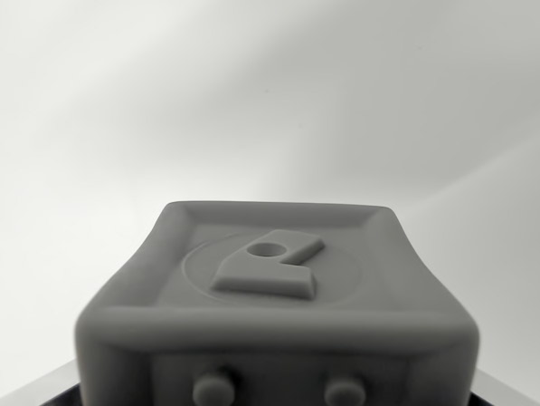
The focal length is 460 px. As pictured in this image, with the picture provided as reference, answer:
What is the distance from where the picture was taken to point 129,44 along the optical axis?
18.4 centimetres

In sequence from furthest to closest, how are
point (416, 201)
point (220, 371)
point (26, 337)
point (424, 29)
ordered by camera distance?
1. point (26, 337)
2. point (416, 201)
3. point (424, 29)
4. point (220, 371)

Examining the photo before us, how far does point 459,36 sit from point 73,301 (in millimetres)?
204

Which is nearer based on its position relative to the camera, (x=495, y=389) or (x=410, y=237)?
(x=495, y=389)

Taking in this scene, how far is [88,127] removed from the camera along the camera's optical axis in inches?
7.63

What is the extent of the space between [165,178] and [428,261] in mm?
124

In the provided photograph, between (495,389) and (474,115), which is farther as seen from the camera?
(474,115)

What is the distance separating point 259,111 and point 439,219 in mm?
93

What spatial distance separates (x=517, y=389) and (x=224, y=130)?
19.3 cm

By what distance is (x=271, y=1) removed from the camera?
0.178 meters

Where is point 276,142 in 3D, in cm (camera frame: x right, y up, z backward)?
(0.3, 2.6, -19.4)

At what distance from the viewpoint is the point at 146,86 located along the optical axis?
0.189 meters

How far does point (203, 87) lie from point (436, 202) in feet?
0.365

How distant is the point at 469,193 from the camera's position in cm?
19.9

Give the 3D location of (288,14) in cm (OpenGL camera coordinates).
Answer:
(0.7, 7.3, -17.9)

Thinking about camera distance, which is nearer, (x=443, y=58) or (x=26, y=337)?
(x=443, y=58)

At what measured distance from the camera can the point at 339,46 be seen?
0.599ft

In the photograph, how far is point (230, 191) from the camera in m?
0.201

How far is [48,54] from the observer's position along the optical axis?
186 mm

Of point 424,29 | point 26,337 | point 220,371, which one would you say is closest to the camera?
point 220,371

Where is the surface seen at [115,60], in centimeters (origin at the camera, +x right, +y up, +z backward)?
(-6.2, 5.7, -18.6)

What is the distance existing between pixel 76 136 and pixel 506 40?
7.05 inches

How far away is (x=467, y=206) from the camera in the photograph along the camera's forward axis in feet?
0.658
